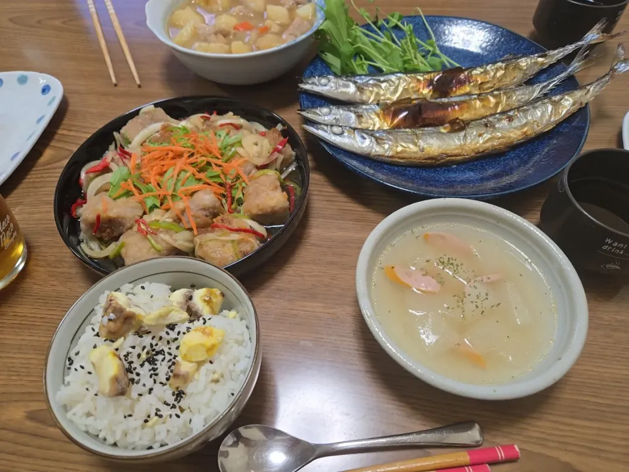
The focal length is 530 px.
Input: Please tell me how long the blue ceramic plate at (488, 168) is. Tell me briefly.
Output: Roughly 24.6 cm.
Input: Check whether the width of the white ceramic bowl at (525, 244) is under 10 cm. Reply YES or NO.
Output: NO.
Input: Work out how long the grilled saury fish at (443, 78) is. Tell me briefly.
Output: Somewhere around 31.5 cm.
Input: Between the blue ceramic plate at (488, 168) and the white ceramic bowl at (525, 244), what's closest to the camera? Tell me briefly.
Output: Looks like the white ceramic bowl.
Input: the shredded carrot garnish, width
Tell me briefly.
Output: The shredded carrot garnish: about 10.2 cm.
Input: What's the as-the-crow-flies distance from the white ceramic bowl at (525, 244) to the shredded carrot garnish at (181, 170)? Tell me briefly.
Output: My estimate is 27.2 cm.
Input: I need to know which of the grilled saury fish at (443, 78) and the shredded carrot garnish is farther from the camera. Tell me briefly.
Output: That's the grilled saury fish.
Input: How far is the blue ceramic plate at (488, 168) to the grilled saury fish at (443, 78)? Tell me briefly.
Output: 11.5 cm
